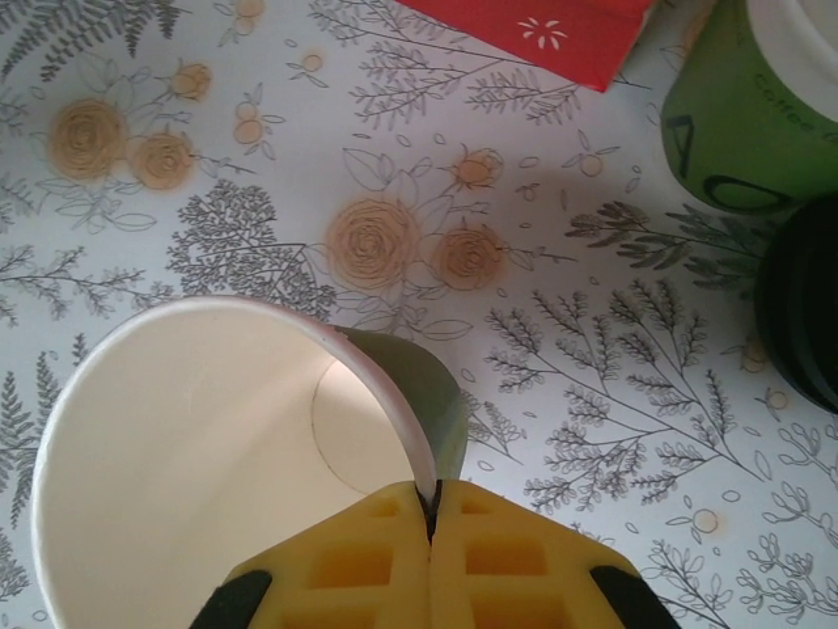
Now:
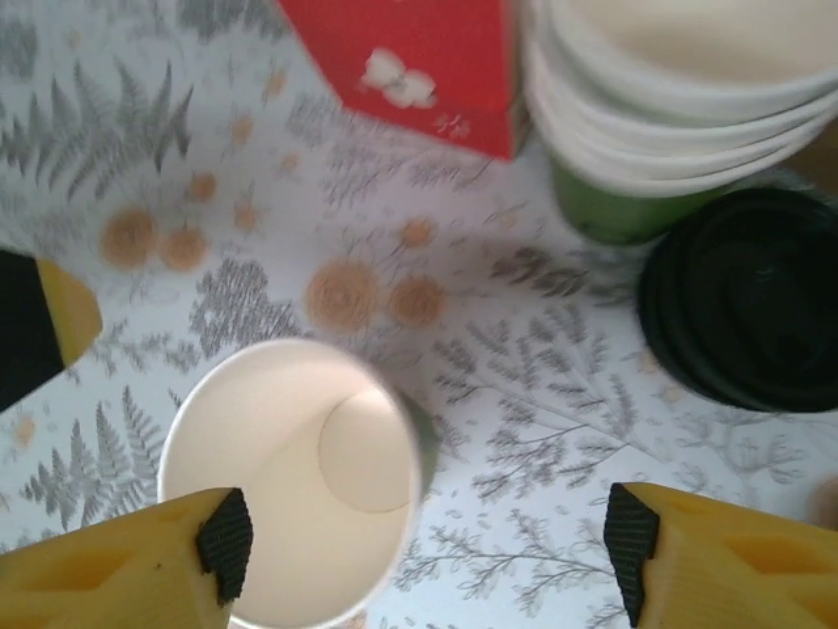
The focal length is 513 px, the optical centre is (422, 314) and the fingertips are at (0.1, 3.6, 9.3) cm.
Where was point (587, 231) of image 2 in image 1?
[710, 187]
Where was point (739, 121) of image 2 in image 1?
out of view
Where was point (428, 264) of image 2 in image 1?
[489, 210]
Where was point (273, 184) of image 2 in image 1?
[288, 87]
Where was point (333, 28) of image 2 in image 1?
out of view
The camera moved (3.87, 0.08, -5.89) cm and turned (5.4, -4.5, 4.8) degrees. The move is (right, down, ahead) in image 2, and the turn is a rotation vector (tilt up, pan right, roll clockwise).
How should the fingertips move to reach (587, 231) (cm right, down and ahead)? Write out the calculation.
In image 1: (710, 187)
Lens distortion: small
Without the rotation = (710, 187) rotated by (-5.4, 4.5, -4.8) degrees = (748, 207)
Disparity in x = 748 - 587 = 161 px
Pixels from centre = 748 - 422 = 326 px
Depth = (focal length * move right - pixels from centre * move ahead) / disparity = (513 * 3.87 - 326 * (-5.89)) / 161 = (1985.31 - (-1920.14)) / 161 = 3905.45 / 161 = 24.3 cm
Right of the camera = (x - centre x) * depth / focal length = (587 - 422) * 24.3 / 513 = 7.8 cm
Down from the camera = (y - centre y) * depth / focal length = (231 - 314) * 24.3 / 513 = -3.9 cm
Offset = (right, down, depth) - fingertips = (7.8, -3.9, 24.3) - (0.1, 3.6, 9.3) = (7.7, -7.5, 15.0) cm
Between the fingers? no
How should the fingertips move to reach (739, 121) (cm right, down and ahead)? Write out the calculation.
In image 1: out of view, so can't triangulate
Estimated depth ~ 13.9 cm
Right of the camera = (x - centre x) * depth / focal length = (739 - 422) * 13.9 / 513 = 8.6 cm
Down from the camera = (y - centre y) * depth / focal length = (121 - 314) * 13.9 / 513 = -5.2 cm
Offset = (right, down, depth) - fingertips = (8.6, -5.2, 13.9) - (0.1, 3.6, 9.3) = (8.5, -8.8, 4.6) cm
Between the fingers? no
